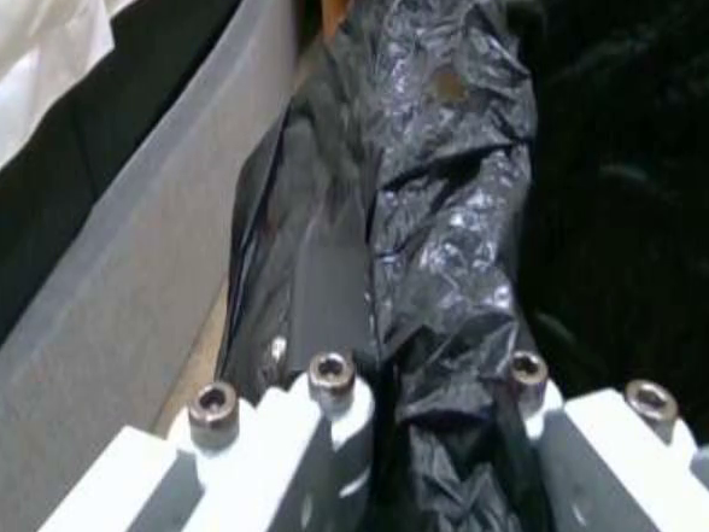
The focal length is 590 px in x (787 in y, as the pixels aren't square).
1. Is point (35, 35) in front of point (586, 285), as seen from the camera?
No
2. Say how far point (304, 234) is from point (18, 346). In centimetres, please. Just the number.
40.8
3. How far away does point (584, 478) sit from the point where this was shot, in centimetres? Just the number.
8.2
